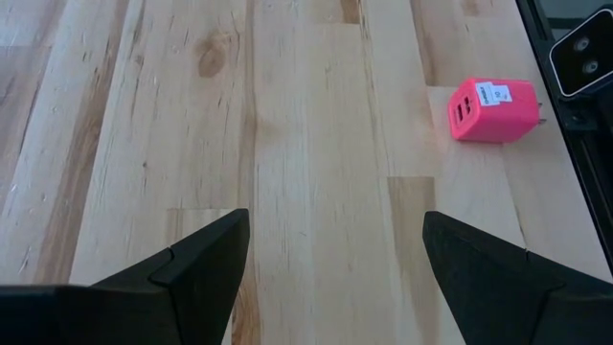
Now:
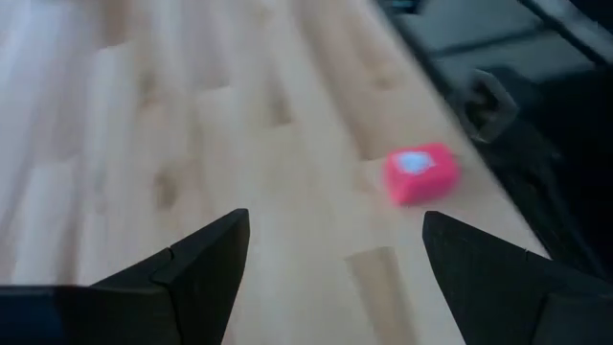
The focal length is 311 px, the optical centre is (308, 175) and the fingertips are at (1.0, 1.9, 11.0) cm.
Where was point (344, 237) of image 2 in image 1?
[389, 157]
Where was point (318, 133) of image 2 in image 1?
[386, 44]
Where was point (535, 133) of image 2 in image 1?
out of view
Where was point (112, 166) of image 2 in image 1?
[155, 14]
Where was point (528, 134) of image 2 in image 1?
out of view
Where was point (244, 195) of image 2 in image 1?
[292, 88]
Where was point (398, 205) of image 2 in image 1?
[457, 140]
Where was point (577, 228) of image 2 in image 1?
out of view
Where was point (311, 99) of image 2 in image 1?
[387, 4]
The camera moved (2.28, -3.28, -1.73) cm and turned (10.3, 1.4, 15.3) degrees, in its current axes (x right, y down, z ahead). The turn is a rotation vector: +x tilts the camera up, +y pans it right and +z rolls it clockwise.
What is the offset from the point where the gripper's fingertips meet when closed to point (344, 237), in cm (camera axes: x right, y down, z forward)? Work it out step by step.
Same point in image 1: (389, 157)
Lens distortion: small
Without the rotation = (389, 157) rotated by (-10.3, -1.4, -15.3) degrees = (381, 193)
Parallax in y = 193 - 237 = -44 px
Pixels from centre = 193 - 175 = 18 px
Depth = (focal length * move down - pixels from centre * move ahead) / parallax = (311 * (-3.28) - 18 * (-1.73)) / (-44) = (-1020.08 - (-31.14)) / (-44) = -988.94 / (-44) = 22.5 cm
Right of the camera = (x - centre x) * depth / focal length = (344 - 308) * 22.5 / 311 = 2.6 cm
Down from the camera = (y - centre y) * depth / focal length = (237 - 175) * 22.5 / 311 = 4.5 cm
From the fingertips = (right, down, depth) - fingertips = (2.6, 4.5, 22.5) - (1.0, 1.9, 11.0) = (1.6, 2.6, 11.5) cm
Would the fingertips close on that exact spot? no
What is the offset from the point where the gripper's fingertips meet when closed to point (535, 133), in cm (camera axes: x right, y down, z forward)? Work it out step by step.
Same point in image 1: out of view, so can't triangulate
Estimated depth ≈ 22.1 cm
Right of the camera ≈ 16.4 cm
Down from the camera ≈ -3.0 cm
From the fingertips = (right, down, depth) - fingertips = (16.4, -3.0, 22.1) - (1.0, 1.9, 11.0) = (15.4, -4.9, 11.1) cm
Would the fingertips close on that exact spot? no
